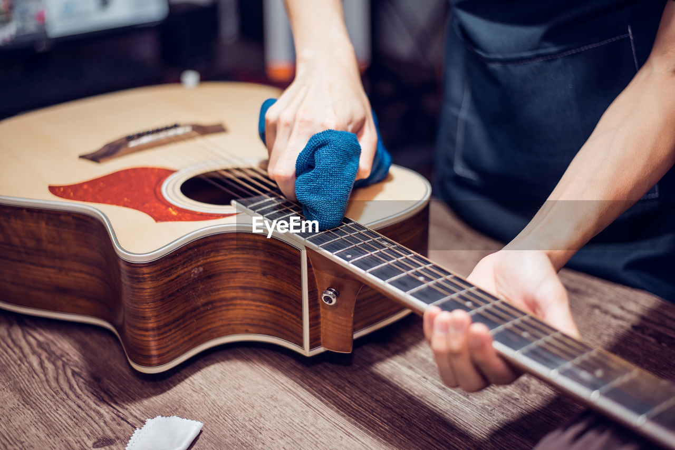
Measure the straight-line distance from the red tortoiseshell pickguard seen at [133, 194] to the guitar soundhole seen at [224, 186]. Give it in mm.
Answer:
106mm
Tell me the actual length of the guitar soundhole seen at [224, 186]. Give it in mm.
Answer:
97mm
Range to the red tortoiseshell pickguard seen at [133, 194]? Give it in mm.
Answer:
778mm
